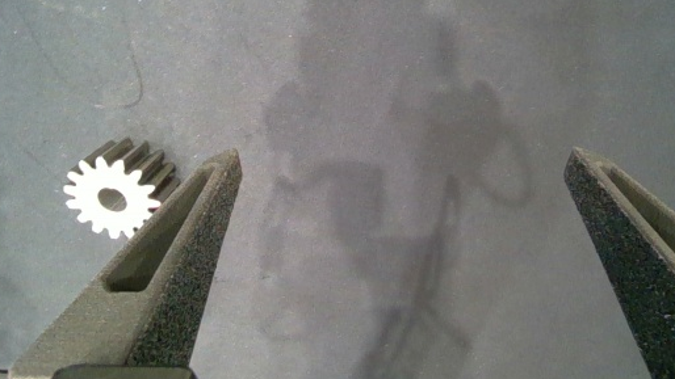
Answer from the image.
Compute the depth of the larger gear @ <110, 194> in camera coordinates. 24.5 centimeters
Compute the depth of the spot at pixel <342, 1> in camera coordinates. 21.7 centimeters
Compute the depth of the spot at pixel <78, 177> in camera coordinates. 23.5 centimeters
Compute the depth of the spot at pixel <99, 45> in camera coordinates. 23.3 centimeters
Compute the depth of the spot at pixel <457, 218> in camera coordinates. 27.2 centimeters
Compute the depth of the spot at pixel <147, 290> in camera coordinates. 7.9 centimeters
